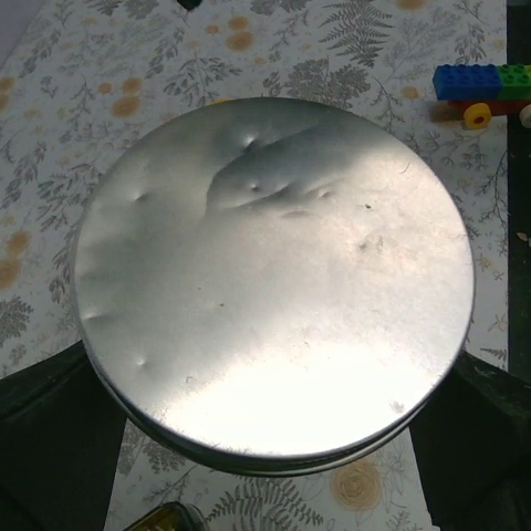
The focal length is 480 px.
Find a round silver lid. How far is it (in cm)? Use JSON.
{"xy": [272, 260], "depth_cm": 9.4}
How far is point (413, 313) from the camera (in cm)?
9.0
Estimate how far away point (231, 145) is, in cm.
10.5
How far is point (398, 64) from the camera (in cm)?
59.2
